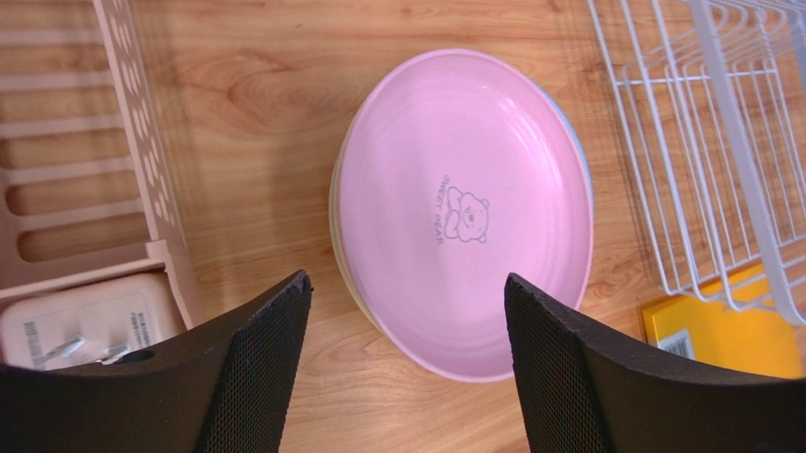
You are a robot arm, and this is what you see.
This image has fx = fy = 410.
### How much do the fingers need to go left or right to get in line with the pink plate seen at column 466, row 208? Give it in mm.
38 millimeters right

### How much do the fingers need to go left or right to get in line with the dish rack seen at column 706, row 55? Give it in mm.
207 millimeters right

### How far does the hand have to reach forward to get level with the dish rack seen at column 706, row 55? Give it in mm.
195 millimeters

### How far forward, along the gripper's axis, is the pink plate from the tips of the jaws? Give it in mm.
103 millimeters

